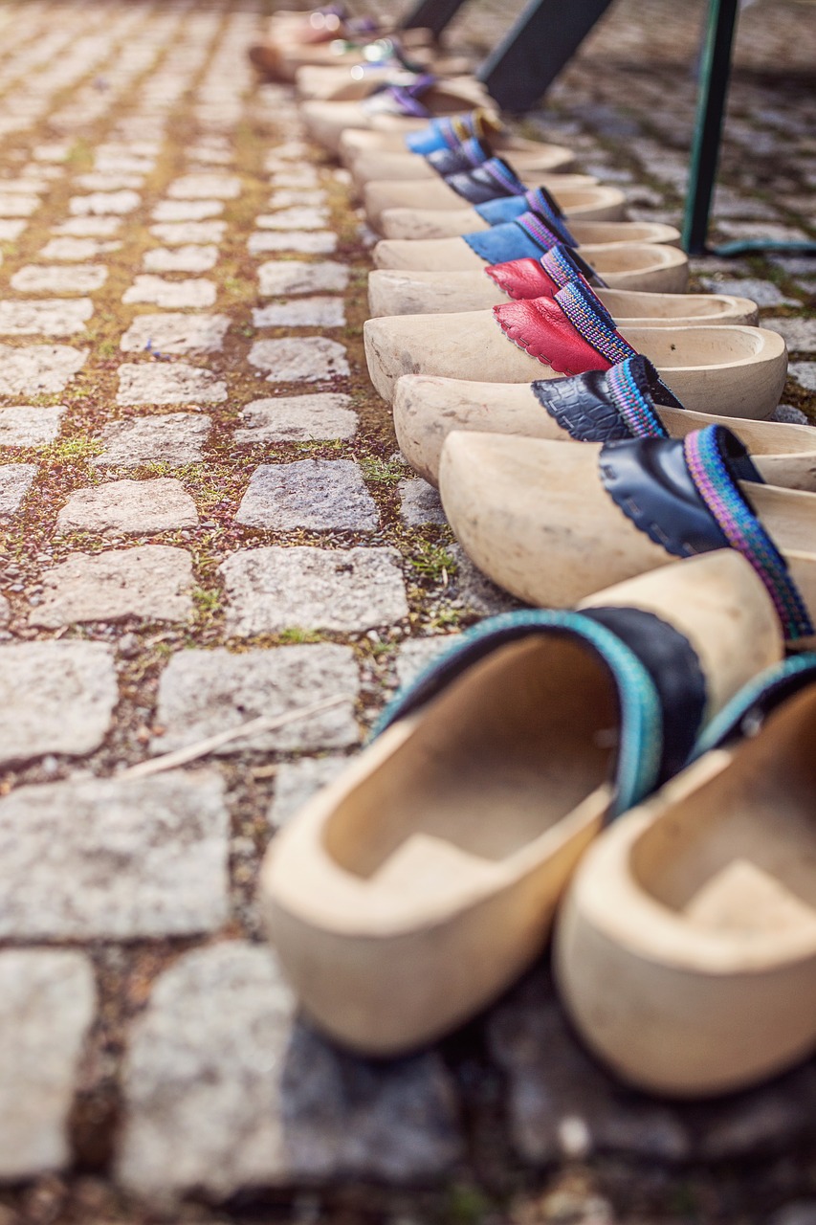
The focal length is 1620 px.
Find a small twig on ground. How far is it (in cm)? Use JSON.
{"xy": [227, 738], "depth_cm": 65.6}
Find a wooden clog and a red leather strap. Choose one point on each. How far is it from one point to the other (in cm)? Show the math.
Wooden clog: pixel (498, 796), depth ≈ 58.7 cm
Red leather strap: pixel (548, 336), depth ≈ 84.3 cm
Gap in the image plane ≈ 21.4 cm
Depth gap = 84.3 - 58.7 = 25.6 cm
Straight-line distance = √(gap in the image plane² + depth gap²) = √(21.4² + 25.6²) = 33.4 cm
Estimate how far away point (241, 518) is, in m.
0.82
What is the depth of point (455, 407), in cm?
78.2
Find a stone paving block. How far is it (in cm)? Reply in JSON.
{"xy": [267, 1090], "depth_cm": 51.8}
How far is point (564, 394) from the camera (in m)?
0.78
